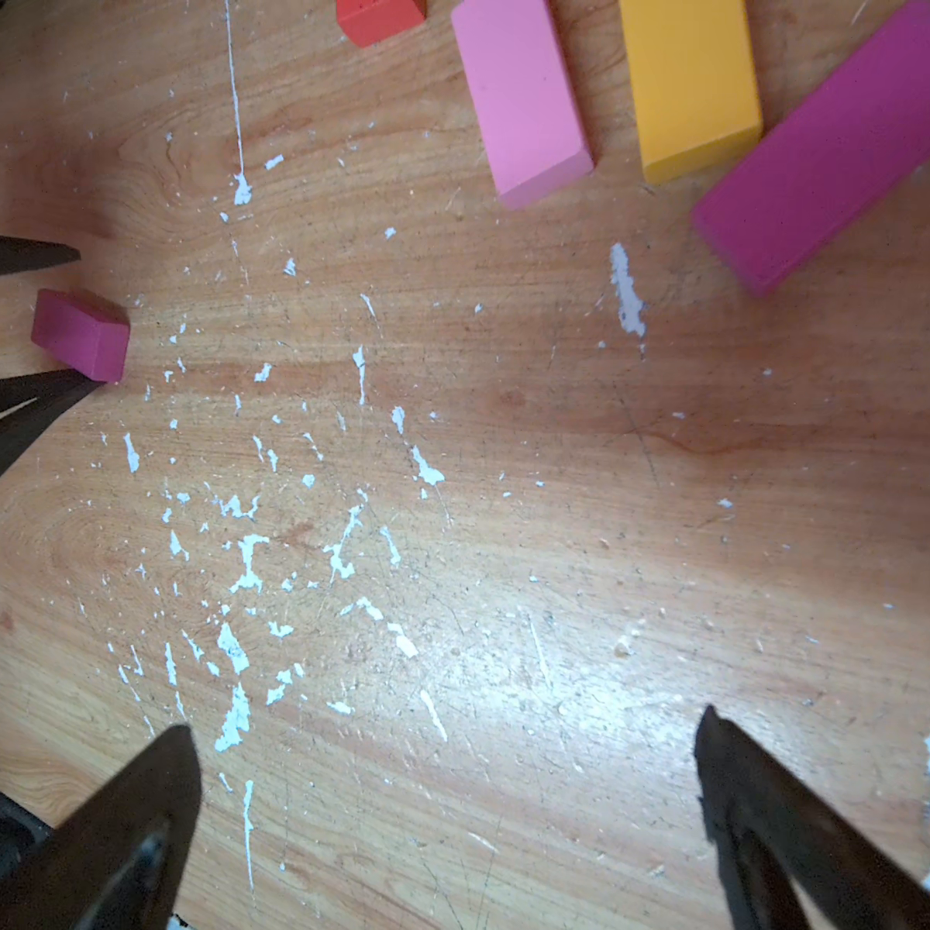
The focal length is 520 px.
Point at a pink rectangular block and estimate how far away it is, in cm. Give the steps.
Position in the image: (74, 327)
Edges: (64, 362), (95, 307)
Span in pixels = sqrt((95 - 64)^2 + (362 - 307)^2) = 63 px
Real span ≈ 3.5 cm
Depth = focal length * real span / span in pixels = 520 * 3.5 / 63 = 28.9 cm
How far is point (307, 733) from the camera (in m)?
0.232
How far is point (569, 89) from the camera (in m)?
0.156
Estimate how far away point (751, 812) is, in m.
0.081
